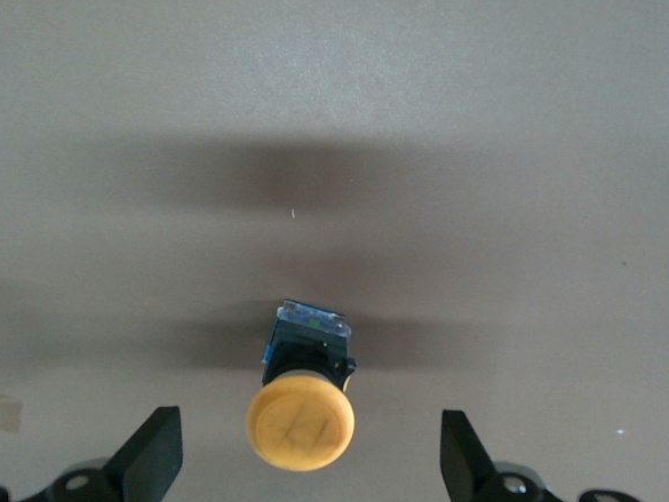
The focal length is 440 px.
pixel of the yellow-capped push-button = <302, 419>
distant one of the surface at <243, 39>, the surface at <291, 459> = The surface at <243, 39>
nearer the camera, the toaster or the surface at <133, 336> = Not in frame
